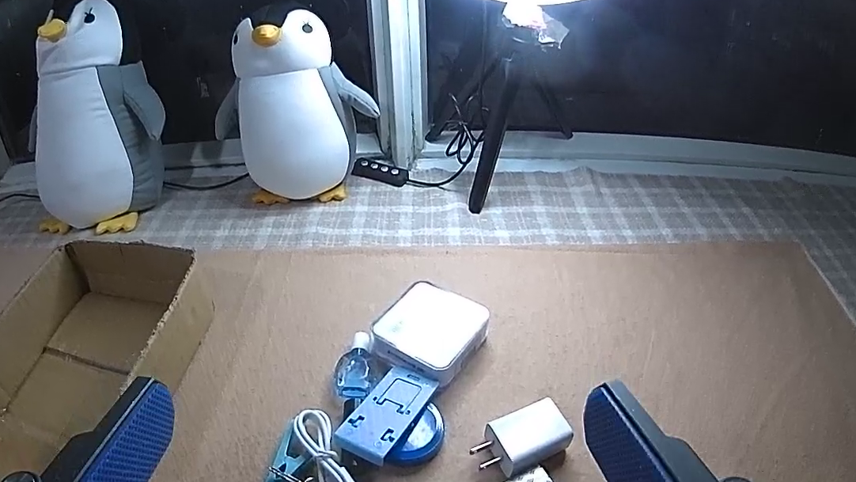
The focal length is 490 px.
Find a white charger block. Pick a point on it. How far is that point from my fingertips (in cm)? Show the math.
Where the fingertips would meet: pixel (381, 375), depth ≈ 12.9 cm
White charger block: pixel (433, 329), depth ≈ 35.0 cm
Ahead = object depth - fingertip depth = 35.0 - 12.9 = 22.1 cm
Right of the fingertips ≈ 4.0 cm
Down from the fingertips ≈ 2.8 cm
Total distance = √(ahead² + right² + down²) = √(22.1² + 4.0² + 2.8²) = 22.6 cm
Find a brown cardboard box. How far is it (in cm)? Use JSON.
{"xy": [104, 315], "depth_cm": 40.3}
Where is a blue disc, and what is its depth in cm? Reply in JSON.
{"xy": [424, 440], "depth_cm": 29.1}
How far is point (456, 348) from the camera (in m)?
0.335
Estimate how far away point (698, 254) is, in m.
0.423
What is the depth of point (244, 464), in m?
0.295
